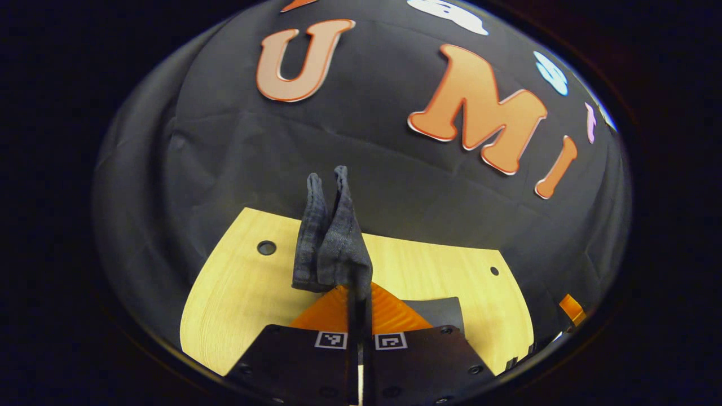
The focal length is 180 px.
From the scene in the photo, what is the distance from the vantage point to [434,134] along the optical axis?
39.5cm

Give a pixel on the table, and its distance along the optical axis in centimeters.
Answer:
(243,292), 33.6 centimeters

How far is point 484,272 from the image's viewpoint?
593 millimetres

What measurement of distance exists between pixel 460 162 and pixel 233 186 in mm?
764

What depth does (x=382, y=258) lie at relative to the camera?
602 mm

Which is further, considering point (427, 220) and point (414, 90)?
point (427, 220)

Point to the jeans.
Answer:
(330, 242)

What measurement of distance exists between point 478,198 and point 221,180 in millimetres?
931

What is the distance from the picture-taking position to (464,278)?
1.818 feet

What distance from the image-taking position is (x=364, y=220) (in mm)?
611

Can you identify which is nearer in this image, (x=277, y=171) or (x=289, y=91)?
(x=289, y=91)

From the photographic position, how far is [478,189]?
51.7cm

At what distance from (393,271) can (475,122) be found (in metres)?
0.56

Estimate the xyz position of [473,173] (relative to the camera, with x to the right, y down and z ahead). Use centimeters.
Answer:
(35.5, -12.2, 47.2)

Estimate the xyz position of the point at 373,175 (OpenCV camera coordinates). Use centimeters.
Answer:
(4.0, -10.4, 49.4)

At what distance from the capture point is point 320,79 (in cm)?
30.7

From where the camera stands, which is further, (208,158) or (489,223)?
(489,223)

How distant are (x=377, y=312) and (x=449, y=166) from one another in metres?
0.49

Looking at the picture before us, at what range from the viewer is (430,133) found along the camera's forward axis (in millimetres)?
395
